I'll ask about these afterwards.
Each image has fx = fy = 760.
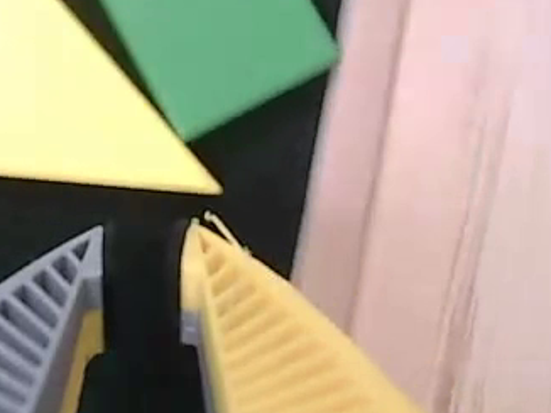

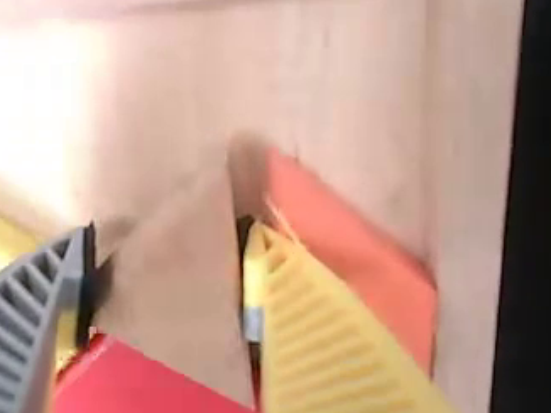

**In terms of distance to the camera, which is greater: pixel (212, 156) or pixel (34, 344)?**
pixel (212, 156)

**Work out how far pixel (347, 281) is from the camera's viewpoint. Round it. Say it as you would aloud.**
fourteen centimetres

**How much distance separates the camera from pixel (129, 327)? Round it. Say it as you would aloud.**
twelve centimetres

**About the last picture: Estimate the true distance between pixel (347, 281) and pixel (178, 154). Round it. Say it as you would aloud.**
four centimetres

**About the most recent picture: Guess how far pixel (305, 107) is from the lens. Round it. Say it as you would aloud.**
thirteen centimetres

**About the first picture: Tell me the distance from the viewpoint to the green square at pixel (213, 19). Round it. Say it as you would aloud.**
fifteen centimetres

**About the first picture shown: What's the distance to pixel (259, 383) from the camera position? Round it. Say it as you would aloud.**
ten centimetres

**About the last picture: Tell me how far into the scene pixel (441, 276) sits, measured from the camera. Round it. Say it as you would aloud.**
fifteen centimetres

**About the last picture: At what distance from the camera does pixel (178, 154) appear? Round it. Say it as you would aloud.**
thirteen centimetres

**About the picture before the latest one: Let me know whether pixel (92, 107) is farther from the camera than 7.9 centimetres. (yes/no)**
yes

